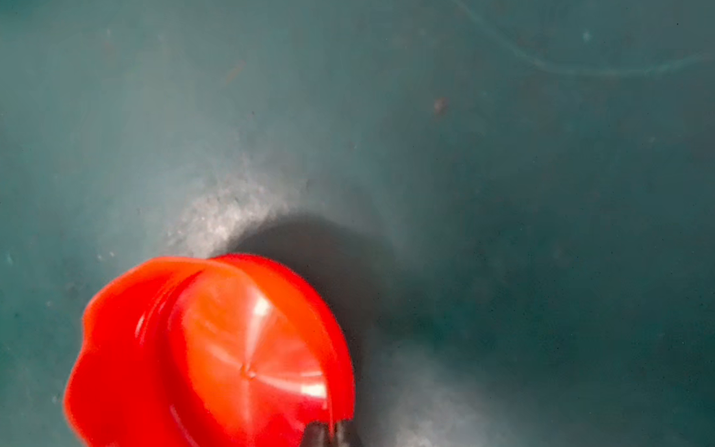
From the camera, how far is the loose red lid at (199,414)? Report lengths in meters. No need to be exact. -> Roughly 0.13 meters from the viewpoint.
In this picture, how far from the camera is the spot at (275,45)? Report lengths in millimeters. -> Close to 117 millimeters.
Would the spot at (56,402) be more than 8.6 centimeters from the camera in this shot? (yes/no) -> Yes.
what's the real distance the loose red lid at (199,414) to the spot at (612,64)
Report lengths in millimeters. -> That's roughly 136 millimeters.
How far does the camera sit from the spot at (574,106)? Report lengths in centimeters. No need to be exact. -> Somewhere near 10 centimeters.
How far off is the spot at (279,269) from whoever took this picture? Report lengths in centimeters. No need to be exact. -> It's 12 centimeters away.
